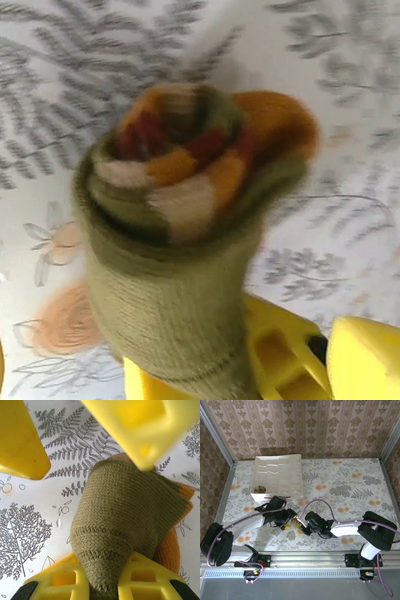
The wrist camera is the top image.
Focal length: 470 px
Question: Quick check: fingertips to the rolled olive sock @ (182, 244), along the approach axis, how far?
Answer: 1.4 centimeters or so.

